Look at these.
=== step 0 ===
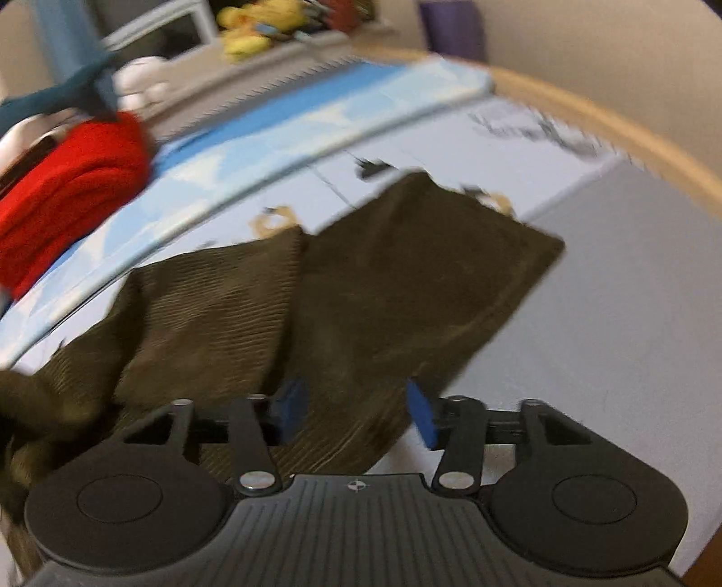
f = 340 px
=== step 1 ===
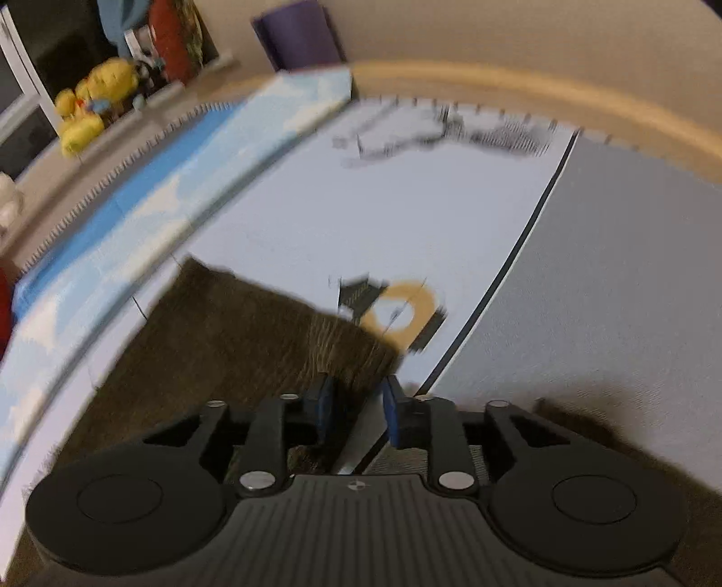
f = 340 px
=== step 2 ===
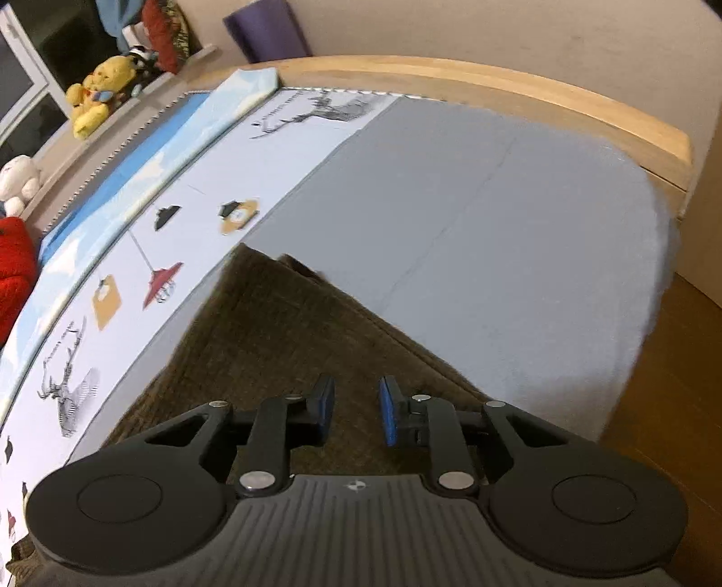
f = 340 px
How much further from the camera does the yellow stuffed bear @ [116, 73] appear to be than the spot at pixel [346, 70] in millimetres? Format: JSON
{"answer_mm": 342}
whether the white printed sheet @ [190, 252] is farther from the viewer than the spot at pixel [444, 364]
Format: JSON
{"answer": true}
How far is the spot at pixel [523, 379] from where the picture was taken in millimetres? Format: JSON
{"answer_mm": 205}
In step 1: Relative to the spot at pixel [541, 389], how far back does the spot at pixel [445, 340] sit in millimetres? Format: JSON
{"answer_mm": 35}
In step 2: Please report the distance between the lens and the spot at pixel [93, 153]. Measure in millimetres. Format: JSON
{"answer_mm": 887}
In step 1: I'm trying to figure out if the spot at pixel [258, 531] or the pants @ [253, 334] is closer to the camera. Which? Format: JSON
{"answer": "spot at pixel [258, 531]"}
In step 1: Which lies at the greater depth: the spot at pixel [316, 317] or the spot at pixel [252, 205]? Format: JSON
{"answer": "spot at pixel [252, 205]"}
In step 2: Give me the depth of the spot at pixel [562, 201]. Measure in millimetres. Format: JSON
{"answer_mm": 269}
